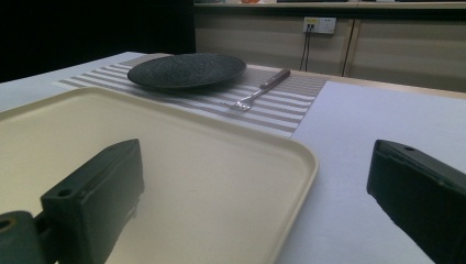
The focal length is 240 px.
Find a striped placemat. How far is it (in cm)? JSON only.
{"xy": [277, 112], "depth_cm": 31.0}
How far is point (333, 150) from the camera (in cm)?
23.5
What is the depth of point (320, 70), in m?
1.461
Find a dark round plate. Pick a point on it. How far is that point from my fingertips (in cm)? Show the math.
Where the fingertips would meet: at (251, 145), depth ≈ 11.2 cm
Dark round plate: at (184, 72), depth ≈ 45.4 cm
Forward = object depth - fingertip depth = 45.4 - 11.2 = 34.2 cm
Right of the fingertips ≈ -10.1 cm
Down from the fingertips ≈ -12.0 cm
Total distance = √(forward² + right² + down²) = √(34.2² + (-10.1)² + (-12.0)²) = 37.6 cm
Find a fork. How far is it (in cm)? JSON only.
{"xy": [243, 105], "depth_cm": 33.2}
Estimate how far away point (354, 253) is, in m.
0.144
